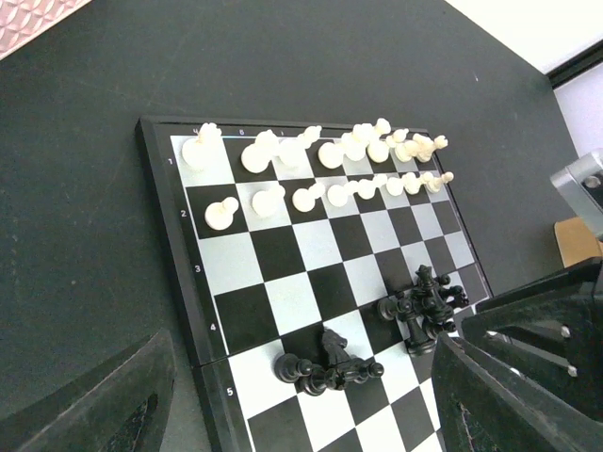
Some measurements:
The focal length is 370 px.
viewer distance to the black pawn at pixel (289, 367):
198 mm
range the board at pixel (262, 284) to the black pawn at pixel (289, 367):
48 mm
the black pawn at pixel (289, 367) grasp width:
19 mm
